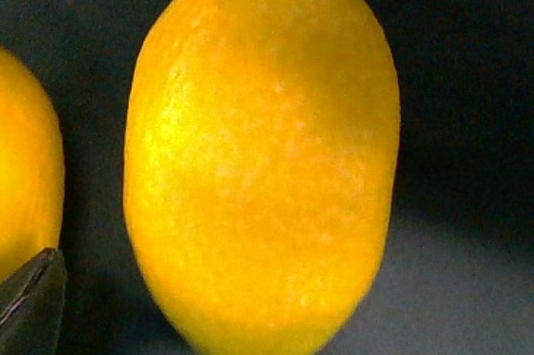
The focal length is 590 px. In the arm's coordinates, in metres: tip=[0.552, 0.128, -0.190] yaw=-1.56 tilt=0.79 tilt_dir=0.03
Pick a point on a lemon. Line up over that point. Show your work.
Lemon: at (262, 164)
Going straight down, the gripper lands at: (295, 272)
Offset right in the image ≈ -0.006 m
Offset up in the image ≈ 0.016 m
Image right, in the arm's axes = (cos(yaw), sin(yaw)) = (cos(-1.56), sin(-1.56)) = (0.011, -1.000)
Image up, in the arm's axes = (-sin(yaw), cos(yaw)) = (1.000, 0.011)
Move = offset right * image right + offset up * image up = -0.006 * (0.011, -1.000) + 0.016 * (1.000, 0.011) = (0.016, 0.006) m
New position = tip + move = (0.552, 0.128) + (0.016, 0.006) = (0.568, 0.134) m
Length of the move = sqrt(0.016^2 + 0.006^2) = 0.017 m
Already lined up (within 0.02 m)? 0.017 < 0.02, so yes
